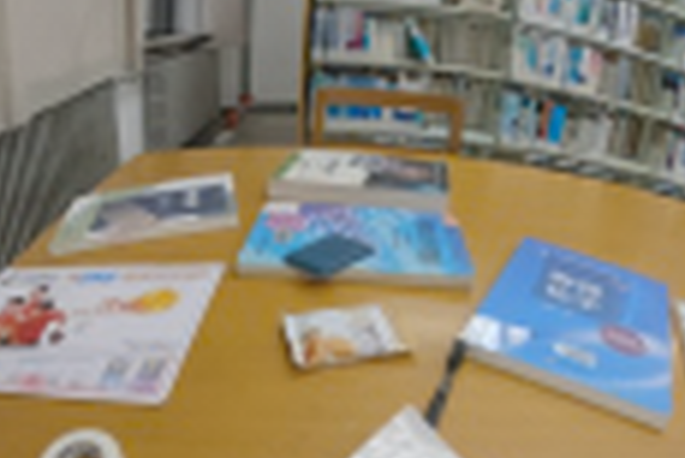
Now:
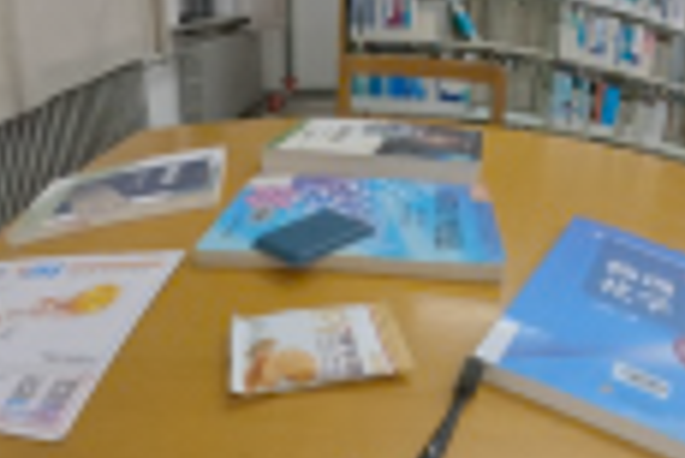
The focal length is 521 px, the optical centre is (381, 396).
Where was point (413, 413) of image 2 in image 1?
[421, 378]
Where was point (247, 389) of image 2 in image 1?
[306, 362]
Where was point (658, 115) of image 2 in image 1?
[602, 131]
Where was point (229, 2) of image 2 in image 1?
[192, 20]
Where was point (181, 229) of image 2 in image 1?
[216, 245]
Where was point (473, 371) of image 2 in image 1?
[459, 350]
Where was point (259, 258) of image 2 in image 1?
[289, 271]
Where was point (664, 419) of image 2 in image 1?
[592, 379]
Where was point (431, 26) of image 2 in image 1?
[389, 49]
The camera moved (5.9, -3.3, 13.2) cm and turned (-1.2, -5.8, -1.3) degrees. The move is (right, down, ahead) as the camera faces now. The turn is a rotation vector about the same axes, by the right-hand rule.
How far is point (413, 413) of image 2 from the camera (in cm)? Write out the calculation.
In image 1: (421, 378)
Lens distortion: small
Without the rotation = (421, 378) rotated by (1.2, 5.8, 1.3) degrees = (475, 368)
Disparity in x = 475 - 413 = 62 px
Pixels from centre = 475 - 381 = 94 px
Depth = (focal length * move right - pixels from centre * move ahead) / disparity = (521 * 5.9 - 94 * 13.2) / 62 = (3073.9 - 1240.8) / 62 = 1833.1 / 62 = 29.6 cm
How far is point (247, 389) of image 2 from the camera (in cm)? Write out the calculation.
In image 1: (306, 362)
Lens distortion: small
Without the rotation = (306, 362) rotated by (1.2, 5.8, 1.3) degrees = (360, 350)
Disparity in x = 360 - 247 = 113 px
Pixels from centre = 360 - 381 = -21 px
Depth = (focal length * move right - pixels from centre * move ahead) / disparity = (521 * 5.9 - (-21) * 13.2) / 113 = (3073.9 - (-277.2)) / 113 = 3351.1 / 113 = 29.7 cm
